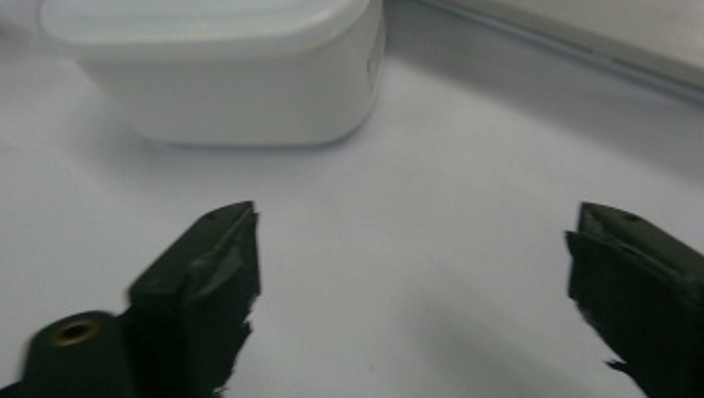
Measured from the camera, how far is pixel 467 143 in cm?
18.5

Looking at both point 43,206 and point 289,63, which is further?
point 43,206

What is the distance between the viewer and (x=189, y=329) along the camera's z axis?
0.067m

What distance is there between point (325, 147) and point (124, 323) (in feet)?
0.450

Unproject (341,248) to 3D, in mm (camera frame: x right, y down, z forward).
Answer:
(-4, 19, 167)

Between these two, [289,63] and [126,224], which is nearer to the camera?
[289,63]

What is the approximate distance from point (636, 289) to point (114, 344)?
0.272 ft

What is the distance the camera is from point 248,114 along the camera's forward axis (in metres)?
0.177

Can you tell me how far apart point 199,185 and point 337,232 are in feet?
0.222

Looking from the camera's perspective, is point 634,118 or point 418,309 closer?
point 418,309

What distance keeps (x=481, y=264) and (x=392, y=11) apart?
15.6cm

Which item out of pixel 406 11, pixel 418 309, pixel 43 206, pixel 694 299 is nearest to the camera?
pixel 694 299

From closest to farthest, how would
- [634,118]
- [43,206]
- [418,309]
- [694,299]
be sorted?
1. [694,299]
2. [418,309]
3. [634,118]
4. [43,206]

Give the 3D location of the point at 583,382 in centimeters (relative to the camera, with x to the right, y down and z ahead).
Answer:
(7.0, 5.6, 12.8)

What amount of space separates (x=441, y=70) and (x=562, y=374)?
143 mm

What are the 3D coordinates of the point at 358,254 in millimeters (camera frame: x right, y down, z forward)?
(2, 21, 165)

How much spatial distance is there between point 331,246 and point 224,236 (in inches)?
3.50

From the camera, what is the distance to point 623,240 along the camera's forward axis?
0.077m

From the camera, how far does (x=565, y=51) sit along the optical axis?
203 millimetres

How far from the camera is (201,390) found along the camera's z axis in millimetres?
70

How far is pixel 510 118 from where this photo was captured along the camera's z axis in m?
0.189

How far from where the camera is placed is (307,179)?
0.616ft

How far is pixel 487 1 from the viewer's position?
21.3 cm
